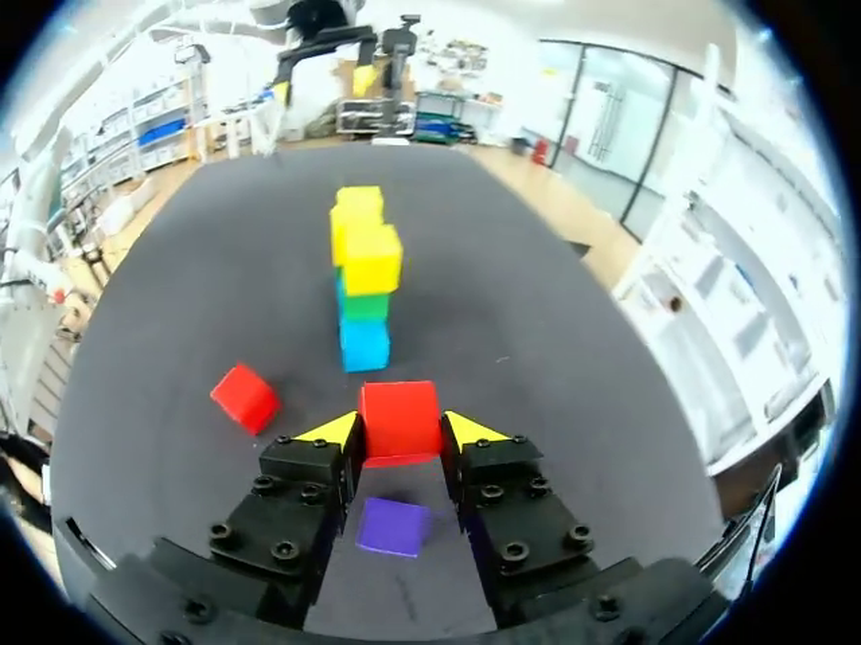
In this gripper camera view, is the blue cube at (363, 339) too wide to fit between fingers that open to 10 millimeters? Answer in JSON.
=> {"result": true}
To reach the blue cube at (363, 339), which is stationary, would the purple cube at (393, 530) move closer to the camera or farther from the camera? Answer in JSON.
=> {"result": "farther"}
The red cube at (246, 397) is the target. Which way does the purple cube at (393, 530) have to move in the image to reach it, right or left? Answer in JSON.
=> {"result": "left"}
